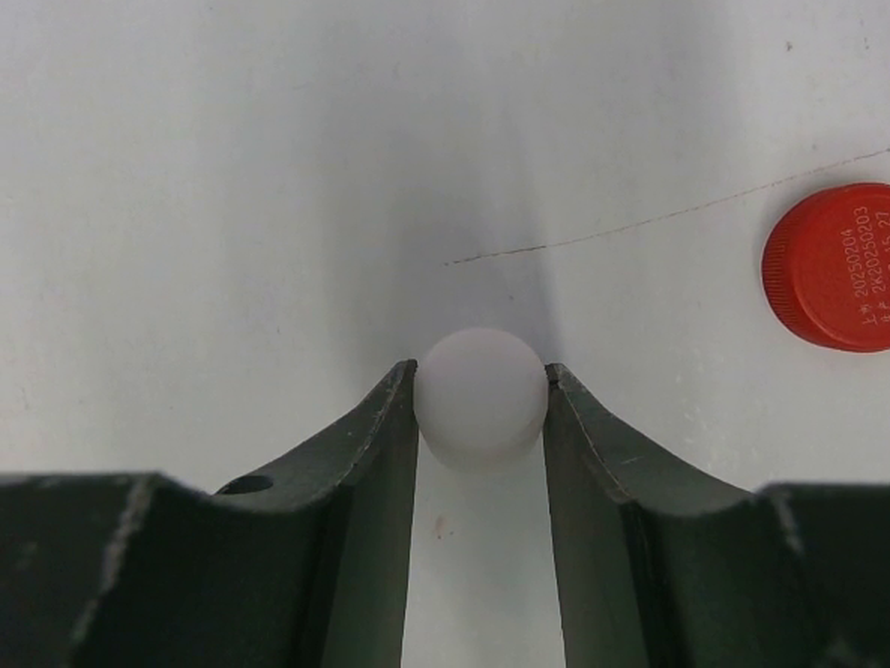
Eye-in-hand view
Prompt: Scrolling through this picture from its lower end, which of the white cap at (481, 394) or the red cap at (859, 266) do you come across first?
(A) the white cap
(B) the red cap
Response: (A) the white cap

Prompt: Are both of these false from the camera's view: 'the red cap at (859, 266) is right of the gripper' and 'the gripper is left of the red cap at (859, 266)'?
(A) no
(B) yes
Response: (A) no

Prompt: If the white cap at (481, 394) is nudged a bit to the left in the camera view, does the horizontal gap between it and the red cap at (859, 266) shrink?
(A) yes
(B) no
Response: (B) no

